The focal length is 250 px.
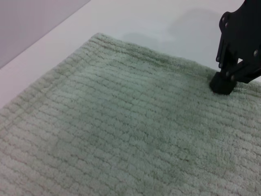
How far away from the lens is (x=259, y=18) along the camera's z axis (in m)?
0.199

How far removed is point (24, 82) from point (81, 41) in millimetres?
93

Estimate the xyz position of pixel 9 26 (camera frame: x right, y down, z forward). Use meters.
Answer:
(-0.140, -0.086, 0.297)

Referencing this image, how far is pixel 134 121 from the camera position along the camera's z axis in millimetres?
232

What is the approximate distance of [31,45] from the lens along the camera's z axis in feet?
1.078

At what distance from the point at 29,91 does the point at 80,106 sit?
0.185 feet

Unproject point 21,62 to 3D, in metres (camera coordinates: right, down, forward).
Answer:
(-0.131, -0.045, 0.306)

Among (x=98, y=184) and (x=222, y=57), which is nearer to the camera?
(x=98, y=184)

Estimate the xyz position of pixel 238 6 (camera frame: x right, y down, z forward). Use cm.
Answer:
(16.3, -13.7, 37.2)

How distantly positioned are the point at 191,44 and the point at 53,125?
19.4 centimetres

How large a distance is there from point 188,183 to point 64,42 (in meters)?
0.236

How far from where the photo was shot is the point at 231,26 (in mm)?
231

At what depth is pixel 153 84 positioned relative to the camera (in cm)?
26.5

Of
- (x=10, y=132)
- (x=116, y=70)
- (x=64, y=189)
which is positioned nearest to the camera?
(x=64, y=189)

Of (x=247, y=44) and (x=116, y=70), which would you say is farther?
(x=116, y=70)

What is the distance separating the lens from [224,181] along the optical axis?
0.190 meters

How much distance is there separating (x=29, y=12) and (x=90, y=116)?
0.562 feet

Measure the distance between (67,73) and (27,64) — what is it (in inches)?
2.30

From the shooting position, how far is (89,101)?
0.252 m

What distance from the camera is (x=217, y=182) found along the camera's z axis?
0.190 metres

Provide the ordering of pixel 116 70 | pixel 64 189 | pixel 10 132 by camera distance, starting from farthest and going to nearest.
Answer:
pixel 116 70, pixel 10 132, pixel 64 189

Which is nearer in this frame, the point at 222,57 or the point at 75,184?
the point at 75,184

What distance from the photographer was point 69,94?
26.1 centimetres
